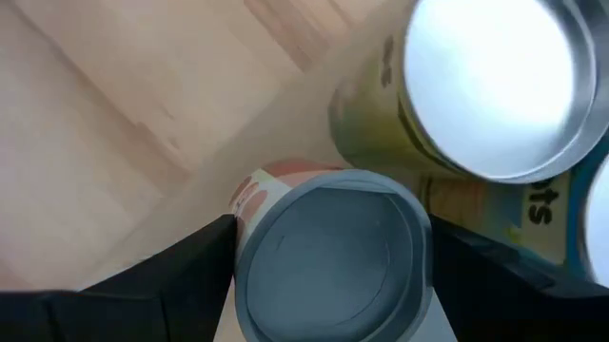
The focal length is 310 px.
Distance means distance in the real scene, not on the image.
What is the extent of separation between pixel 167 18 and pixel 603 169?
24.4 cm

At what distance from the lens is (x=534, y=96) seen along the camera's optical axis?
89 millimetres

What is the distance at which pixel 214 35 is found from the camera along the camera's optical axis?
0.707 ft

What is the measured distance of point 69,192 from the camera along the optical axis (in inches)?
8.15

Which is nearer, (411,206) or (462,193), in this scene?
(411,206)

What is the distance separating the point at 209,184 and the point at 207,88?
79 millimetres

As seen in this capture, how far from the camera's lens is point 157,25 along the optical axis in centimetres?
21.2

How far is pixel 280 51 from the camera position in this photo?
220 mm

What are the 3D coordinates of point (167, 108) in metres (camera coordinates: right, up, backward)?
(-0.093, 0.045, -0.213)

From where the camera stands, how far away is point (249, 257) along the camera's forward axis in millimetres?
82

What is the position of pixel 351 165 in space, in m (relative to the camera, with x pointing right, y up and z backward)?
(0.029, 0.004, -0.183)

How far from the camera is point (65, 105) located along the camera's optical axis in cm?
20.6

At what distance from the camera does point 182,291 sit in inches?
2.63

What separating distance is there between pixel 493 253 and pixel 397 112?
0.149 ft

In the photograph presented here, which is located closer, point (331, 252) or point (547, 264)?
point (547, 264)

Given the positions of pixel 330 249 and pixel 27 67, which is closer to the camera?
pixel 330 249

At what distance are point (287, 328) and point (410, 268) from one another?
4.3 centimetres
